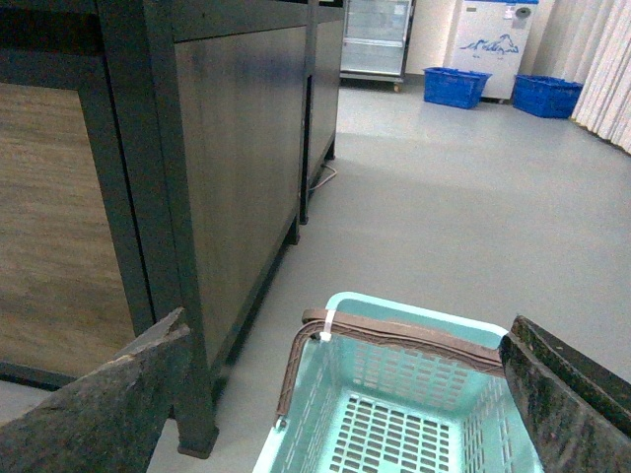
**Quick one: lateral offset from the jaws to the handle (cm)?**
That's 16.2 cm to the right.

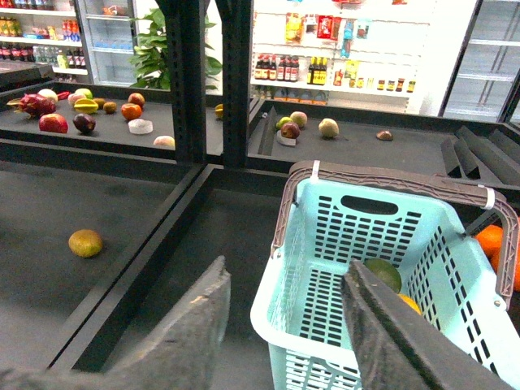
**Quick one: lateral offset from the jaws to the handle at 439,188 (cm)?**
That's 21.4 cm to the right.

